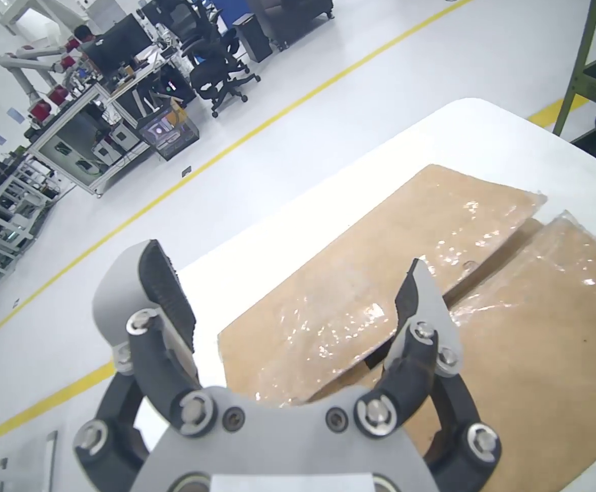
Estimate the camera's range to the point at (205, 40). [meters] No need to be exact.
2.26

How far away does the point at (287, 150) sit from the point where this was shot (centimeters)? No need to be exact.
181

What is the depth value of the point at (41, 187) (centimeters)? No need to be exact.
366

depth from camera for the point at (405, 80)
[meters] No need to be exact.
1.68

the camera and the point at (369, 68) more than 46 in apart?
yes

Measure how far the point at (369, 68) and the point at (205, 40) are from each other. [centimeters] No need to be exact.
163

